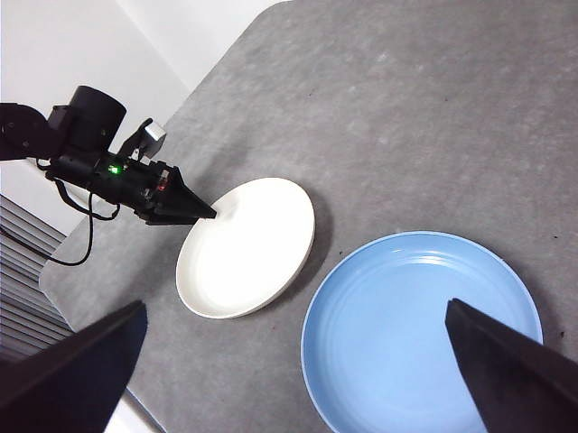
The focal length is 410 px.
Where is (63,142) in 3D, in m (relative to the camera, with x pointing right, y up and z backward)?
(-0.247, 0.078, -0.434)

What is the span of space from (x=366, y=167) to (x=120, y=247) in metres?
0.417

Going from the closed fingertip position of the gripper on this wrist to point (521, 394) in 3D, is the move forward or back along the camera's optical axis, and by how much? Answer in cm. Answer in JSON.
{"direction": "back", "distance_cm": 3.6}

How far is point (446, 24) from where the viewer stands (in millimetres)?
599

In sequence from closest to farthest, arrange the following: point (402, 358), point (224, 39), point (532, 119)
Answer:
point (402, 358) → point (532, 119) → point (224, 39)

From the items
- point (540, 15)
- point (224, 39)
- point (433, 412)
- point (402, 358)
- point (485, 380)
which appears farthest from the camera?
point (224, 39)

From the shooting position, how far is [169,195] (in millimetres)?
501

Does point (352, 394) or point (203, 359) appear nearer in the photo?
point (352, 394)

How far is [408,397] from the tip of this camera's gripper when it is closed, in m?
0.258

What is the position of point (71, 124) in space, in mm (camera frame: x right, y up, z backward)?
(-240, 97, -439)

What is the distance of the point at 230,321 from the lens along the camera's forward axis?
46.9 cm

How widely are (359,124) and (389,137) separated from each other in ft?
0.189

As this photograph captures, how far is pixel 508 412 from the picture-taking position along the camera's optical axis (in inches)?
3.65

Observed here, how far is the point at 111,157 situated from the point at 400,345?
14.46 inches

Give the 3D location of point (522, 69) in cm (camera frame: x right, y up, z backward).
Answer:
(26.6, 17.3, -48.2)

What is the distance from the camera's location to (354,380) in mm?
360

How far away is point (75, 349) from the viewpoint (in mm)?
91

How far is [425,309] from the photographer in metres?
0.366

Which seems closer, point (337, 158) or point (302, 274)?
point (302, 274)

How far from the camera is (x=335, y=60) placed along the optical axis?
68.2cm

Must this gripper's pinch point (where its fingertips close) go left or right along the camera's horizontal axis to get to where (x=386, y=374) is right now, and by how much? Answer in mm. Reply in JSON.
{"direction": "right", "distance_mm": 76}

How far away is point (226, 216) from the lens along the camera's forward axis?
56.5 centimetres

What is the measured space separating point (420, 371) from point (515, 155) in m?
0.240

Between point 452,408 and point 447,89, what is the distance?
37.8cm

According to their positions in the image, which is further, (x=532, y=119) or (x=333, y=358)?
(x=532, y=119)

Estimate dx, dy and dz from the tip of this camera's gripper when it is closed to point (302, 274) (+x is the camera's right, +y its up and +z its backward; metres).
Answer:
(0.006, -0.038, -0.336)

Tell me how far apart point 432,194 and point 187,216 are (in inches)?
11.99
